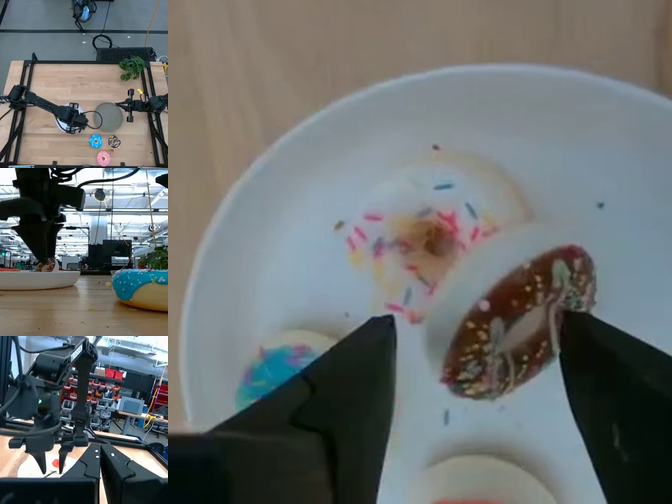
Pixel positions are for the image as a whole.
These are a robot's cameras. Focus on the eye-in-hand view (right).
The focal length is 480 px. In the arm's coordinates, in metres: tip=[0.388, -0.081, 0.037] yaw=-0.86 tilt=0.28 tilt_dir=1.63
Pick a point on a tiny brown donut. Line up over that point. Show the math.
Tiny brown donut: at (518, 322)
Going straight down, the gripper lands at: (474, 324)
Error right in the picture ~ 0.011 m
Error up in the picture ~ 0.000 m
Picture right, in the arm's axes = (cos(yaw), sin(yaw)) = (cos(-0.86), sin(-0.86)) = (0.652, -0.758)
Picture up, in the arm's axes = (-sin(yaw), cos(yaw)) = (0.758, 0.652)
Move = error right * picture right + error up * picture up = 0.011 * (0.652, -0.758) + 0.000 * (0.758, 0.652) = (0.007, -0.008) m
Goal = tip + move = (0.388, -0.081) + (0.007, -0.008) = (0.395, -0.089) m
Length of the move = sqrt(0.007**2 + (-0.008)**2) = 0.011 m
Lined up before the move (within 0.02 m)? 0.011 < 0.02, so yes
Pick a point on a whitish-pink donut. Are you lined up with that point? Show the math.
Whitish-pink donut: at (423, 239)
Going straight down, the gripper lands at: (474, 324)
Error right in the picture ~ -0.016 m
Error up in the picture ~ 0.015 m
Picture right, in the arm's axes = (cos(yaw), sin(yaw)) = (cos(-0.86), sin(-0.86)) = (0.652, -0.758)
Picture up, in the arm's axes = (-sin(yaw), cos(yaw)) = (0.758, 0.652)
Move = error right * picture right + error up * picture up = -0.016 * (0.652, -0.758) + 0.015 * (0.758, 0.652) = (0.001, 0.022) m
Goal = tip + move = (0.388, -0.081) + (0.001, 0.022) = (0.389, -0.059) m
Length of the move = sqrt(0.001**2 + 0.022**2) = 0.022 m
Lined up (within 0.02 m)? 0.022 >= 0.02, so no
